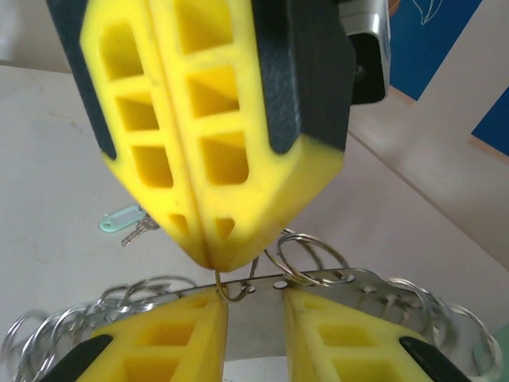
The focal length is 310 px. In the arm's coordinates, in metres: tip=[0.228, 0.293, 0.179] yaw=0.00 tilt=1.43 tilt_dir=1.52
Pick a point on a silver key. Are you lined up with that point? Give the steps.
Silver key: pixel (141, 227)
Where the gripper would land if lowered vertically: (257, 302)
Gap right in the picture ≈ -0.071 m
Gap up in the picture ≈ 0.178 m
Picture right, in the arm's axes = (cos(yaw), sin(yaw)) = (cos(0.00), sin(0.00)) = (1.000, 0.000)
Picture up, in the arm's axes = (-sin(yaw), cos(yaw)) = (0.000, 1.000)
Move = gap right * picture right + gap up * picture up = -0.071 * (1.000, 0.000) + 0.178 * (0.000, 1.000) = (-0.071, 0.178) m
Goal = tip + move = (0.228, 0.293) + (-0.071, 0.178) = (0.157, 0.471) m
Distance to move = sqrt((-0.071)^2 + 0.178^2) = 0.192 m
Lined up (within 0.02 m)? 0.192 >= 0.02, so no
